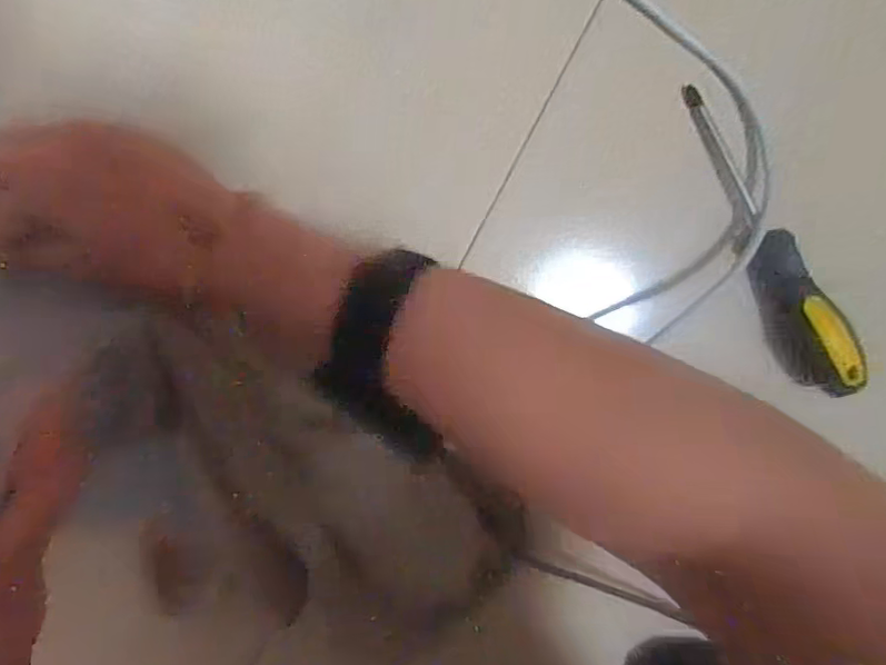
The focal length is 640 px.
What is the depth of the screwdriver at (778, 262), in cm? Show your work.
Opposite edges: (681, 87), (868, 380)
Physical size parallel to the image plane ≈ 19.5 cm
Apparent size = √((868 − 681)² + (380 − 87)²) = 348 px
Distance = focal length × physical size / apparent size = 640 × 19.5 / 348 = 35.9 cm
